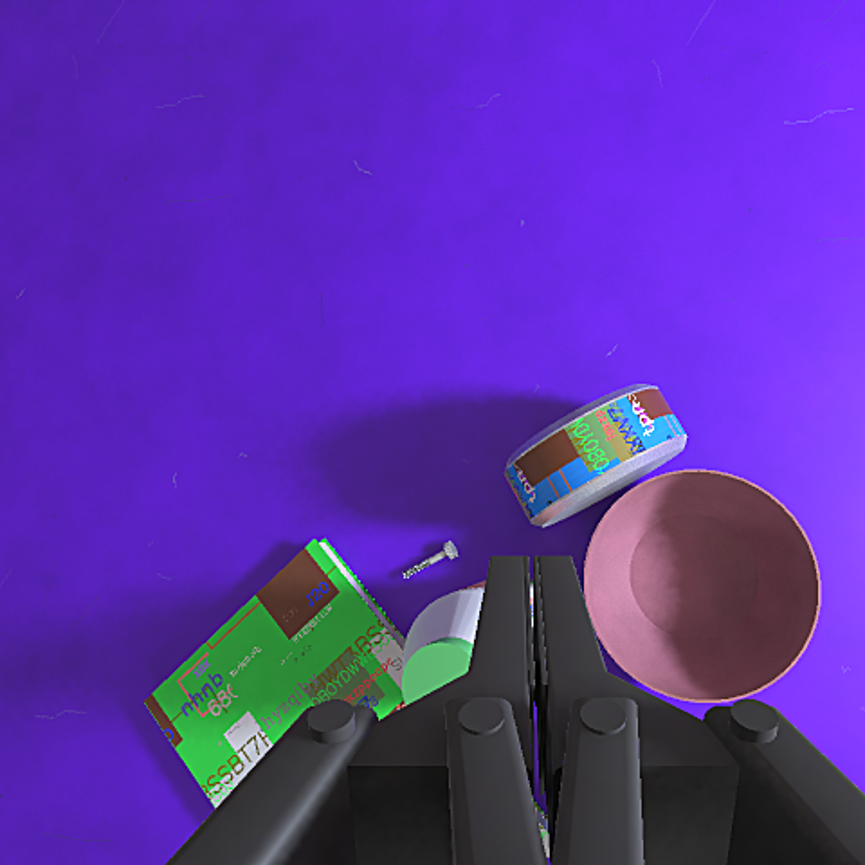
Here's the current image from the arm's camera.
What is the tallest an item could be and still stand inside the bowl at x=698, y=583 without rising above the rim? 0.045 metres
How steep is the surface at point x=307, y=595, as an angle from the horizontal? 0°
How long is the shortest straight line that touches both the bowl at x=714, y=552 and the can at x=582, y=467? 0.005 metres
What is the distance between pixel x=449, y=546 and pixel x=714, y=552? 0.140 metres
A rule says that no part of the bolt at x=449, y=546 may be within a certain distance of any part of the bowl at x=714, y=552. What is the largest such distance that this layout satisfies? 0.079 metres
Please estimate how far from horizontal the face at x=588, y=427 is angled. 7°
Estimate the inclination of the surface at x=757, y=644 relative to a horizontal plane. 58°
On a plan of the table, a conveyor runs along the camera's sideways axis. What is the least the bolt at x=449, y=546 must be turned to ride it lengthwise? 27°
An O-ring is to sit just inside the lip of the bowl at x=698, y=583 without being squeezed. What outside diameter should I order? 0.102 metres
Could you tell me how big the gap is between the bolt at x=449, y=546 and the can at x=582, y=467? 0.056 metres
